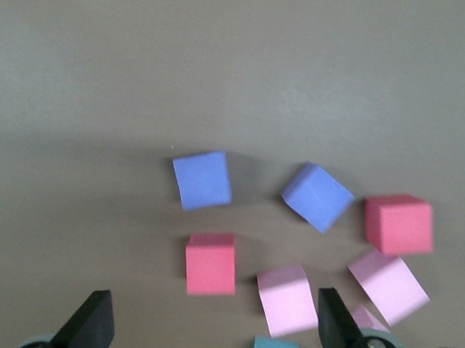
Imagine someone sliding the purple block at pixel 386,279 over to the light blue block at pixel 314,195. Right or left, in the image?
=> Left.
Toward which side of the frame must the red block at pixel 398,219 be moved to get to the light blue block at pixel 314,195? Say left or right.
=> Left.
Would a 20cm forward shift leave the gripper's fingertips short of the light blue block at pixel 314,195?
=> Yep.
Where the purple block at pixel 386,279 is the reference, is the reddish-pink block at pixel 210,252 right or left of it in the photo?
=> Left.
